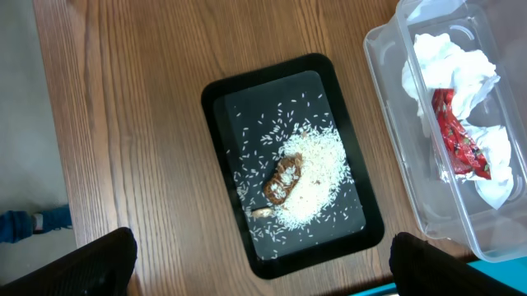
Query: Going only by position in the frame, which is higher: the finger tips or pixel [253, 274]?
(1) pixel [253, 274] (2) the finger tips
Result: 2
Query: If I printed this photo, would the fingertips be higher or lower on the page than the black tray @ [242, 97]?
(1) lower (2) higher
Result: 1
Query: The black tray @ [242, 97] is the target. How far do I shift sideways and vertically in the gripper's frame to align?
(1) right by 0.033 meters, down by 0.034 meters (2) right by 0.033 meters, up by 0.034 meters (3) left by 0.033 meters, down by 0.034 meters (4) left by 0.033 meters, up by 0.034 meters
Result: 3
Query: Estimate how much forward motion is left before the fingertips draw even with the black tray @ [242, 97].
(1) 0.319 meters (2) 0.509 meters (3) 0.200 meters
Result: 1
